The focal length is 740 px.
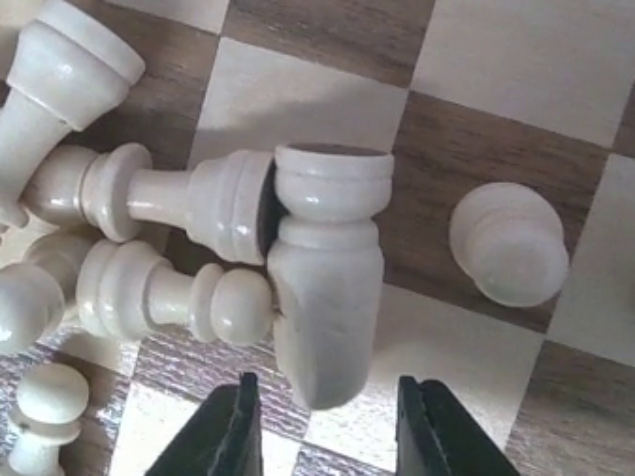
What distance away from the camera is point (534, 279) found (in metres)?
0.086

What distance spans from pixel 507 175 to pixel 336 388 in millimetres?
40

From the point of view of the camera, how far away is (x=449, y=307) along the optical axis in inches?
4.56

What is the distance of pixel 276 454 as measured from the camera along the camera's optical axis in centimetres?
12.6

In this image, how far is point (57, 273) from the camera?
10.9 centimetres

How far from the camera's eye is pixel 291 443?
125 millimetres

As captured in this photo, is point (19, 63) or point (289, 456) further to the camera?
point (289, 456)

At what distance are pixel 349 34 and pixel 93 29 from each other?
0.123 ft

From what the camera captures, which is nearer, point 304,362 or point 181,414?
point 304,362

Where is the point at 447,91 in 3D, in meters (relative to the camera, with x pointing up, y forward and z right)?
(0.022, 0.109, 0.019)

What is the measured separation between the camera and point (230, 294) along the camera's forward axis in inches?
4.18

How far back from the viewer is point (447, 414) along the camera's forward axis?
80 millimetres

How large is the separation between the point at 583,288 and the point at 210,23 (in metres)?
0.070

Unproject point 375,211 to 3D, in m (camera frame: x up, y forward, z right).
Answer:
(0.004, 0.104, 0.008)

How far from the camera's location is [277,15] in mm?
111

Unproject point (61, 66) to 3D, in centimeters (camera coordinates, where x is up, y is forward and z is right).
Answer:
(2.4, 10.0, -3.6)

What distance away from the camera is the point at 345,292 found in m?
0.103

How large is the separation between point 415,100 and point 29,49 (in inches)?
2.22

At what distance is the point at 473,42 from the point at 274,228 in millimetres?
40

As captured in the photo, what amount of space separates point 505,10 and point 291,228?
0.146 feet
